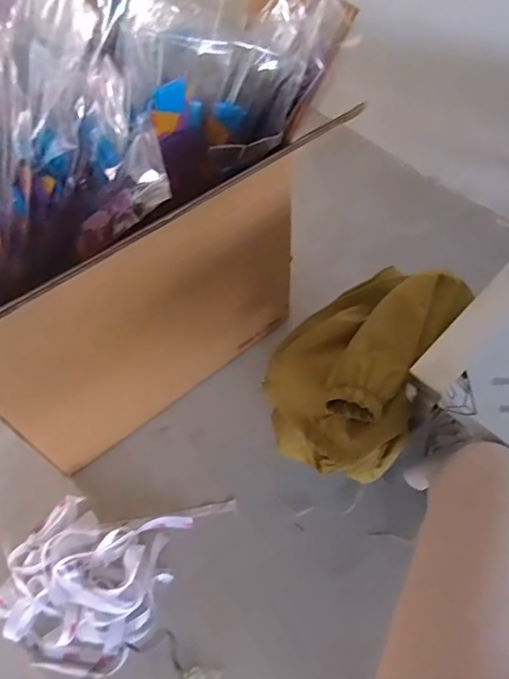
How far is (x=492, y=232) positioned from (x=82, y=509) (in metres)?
1.187

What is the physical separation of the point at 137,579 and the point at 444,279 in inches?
28.52

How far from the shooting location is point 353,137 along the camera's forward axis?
1.464 m

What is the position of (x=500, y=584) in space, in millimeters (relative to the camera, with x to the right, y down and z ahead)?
(241, 240, 519)

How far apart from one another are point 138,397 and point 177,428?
105 mm

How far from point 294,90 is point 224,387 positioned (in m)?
0.638

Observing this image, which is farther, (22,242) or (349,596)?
(349,596)

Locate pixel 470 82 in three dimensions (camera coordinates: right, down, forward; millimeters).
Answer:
(491, -584, 1175)

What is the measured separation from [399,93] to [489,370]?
0.958 meters

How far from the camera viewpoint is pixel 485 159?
1273 mm

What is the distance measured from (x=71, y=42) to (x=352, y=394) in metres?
0.598

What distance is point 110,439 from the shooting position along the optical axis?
1.083 meters

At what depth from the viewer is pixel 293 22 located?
782 millimetres

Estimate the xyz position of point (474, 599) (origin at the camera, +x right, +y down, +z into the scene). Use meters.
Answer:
(0.212, 0.250, 0.512)

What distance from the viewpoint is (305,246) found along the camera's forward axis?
128.3cm

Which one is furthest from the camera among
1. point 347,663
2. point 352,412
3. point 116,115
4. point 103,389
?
point 103,389

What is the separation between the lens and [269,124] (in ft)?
2.431

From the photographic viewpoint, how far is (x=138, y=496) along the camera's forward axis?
3.475 feet

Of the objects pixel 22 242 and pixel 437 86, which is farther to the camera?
pixel 437 86

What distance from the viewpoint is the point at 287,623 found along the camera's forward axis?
938 mm

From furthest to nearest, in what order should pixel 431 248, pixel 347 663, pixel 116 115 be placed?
pixel 431 248 → pixel 347 663 → pixel 116 115

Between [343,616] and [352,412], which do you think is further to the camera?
[343,616]

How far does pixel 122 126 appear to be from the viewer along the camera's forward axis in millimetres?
589
